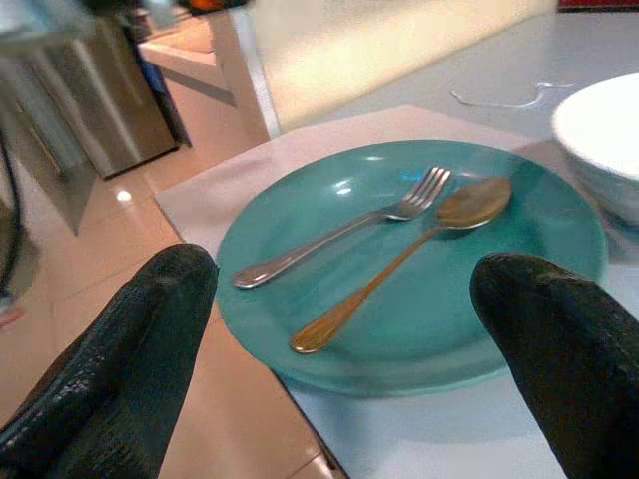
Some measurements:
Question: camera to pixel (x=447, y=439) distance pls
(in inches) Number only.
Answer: 6.8

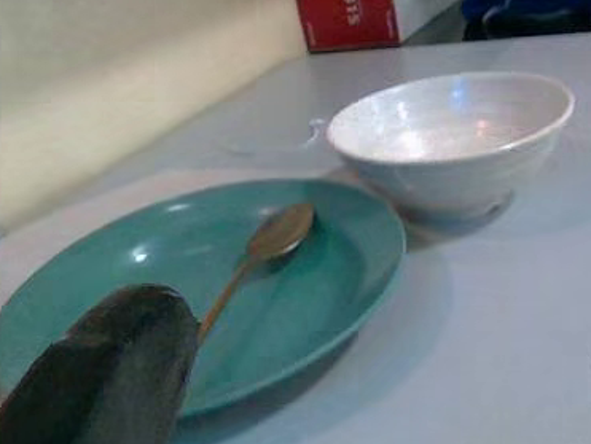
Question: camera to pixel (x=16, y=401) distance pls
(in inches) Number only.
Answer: 2.7

